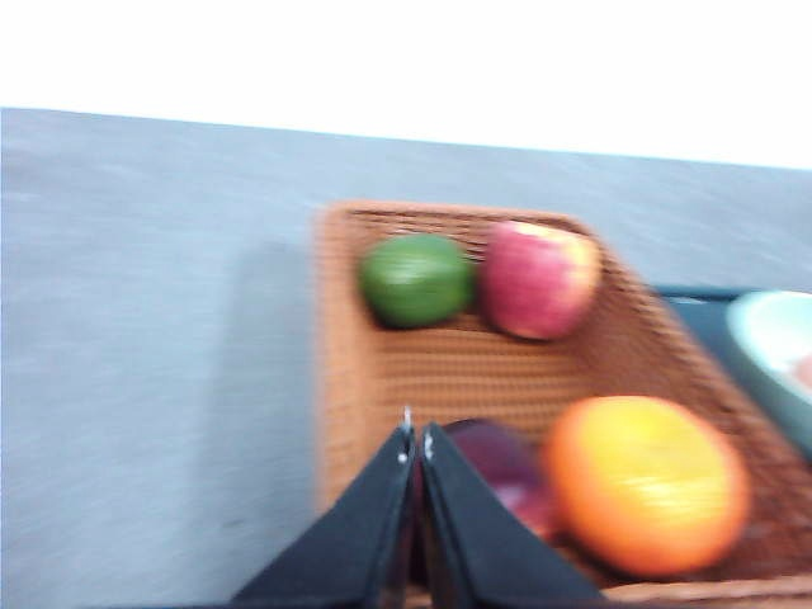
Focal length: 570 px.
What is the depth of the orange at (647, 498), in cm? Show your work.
Physical span: about 7.3 cm
Opposite edges: (647, 397), (647, 574)
Apparent span = 574 - 397 = 177 px
Distance from the camera = focal length * physical span / apparent span = 570 * 7.3 / 177 = 23.5 cm
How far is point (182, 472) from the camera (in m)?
0.277
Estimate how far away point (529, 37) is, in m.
0.675
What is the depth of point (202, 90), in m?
0.659
